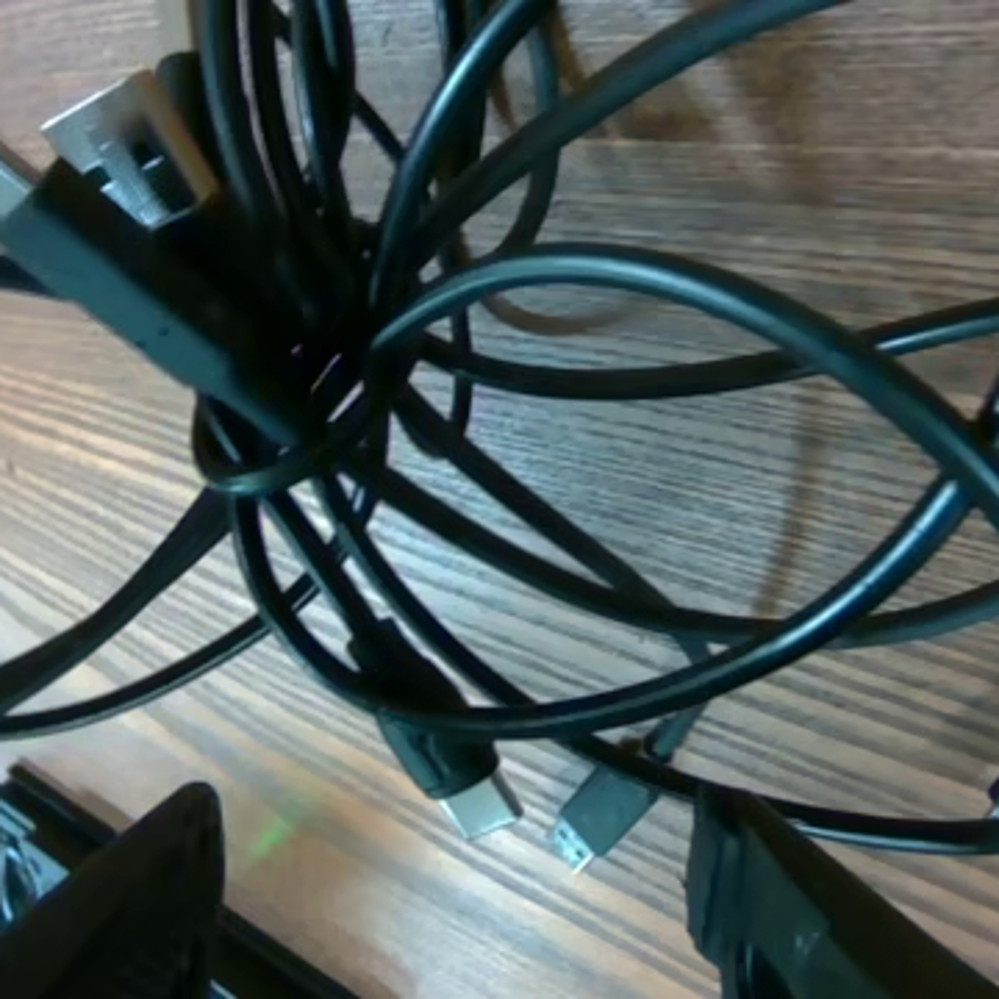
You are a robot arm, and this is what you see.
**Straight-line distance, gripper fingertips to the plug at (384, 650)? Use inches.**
0.8 inches

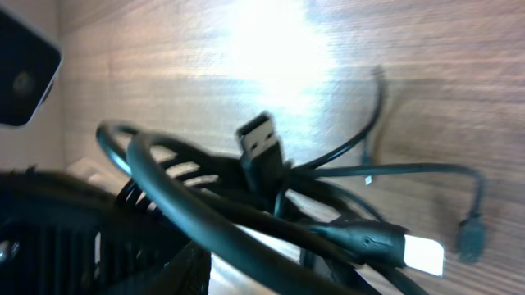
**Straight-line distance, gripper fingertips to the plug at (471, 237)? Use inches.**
7.2 inches

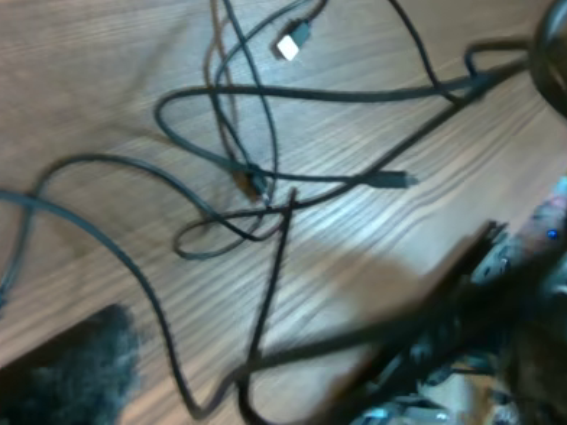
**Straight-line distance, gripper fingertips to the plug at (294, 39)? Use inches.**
10.3 inches

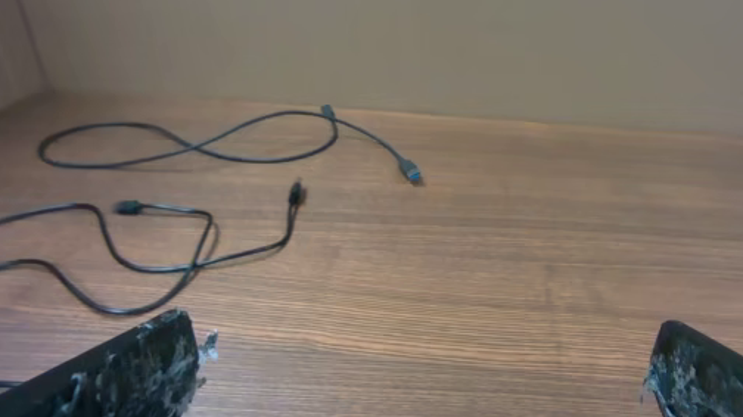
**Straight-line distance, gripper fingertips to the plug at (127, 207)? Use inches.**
16.1 inches

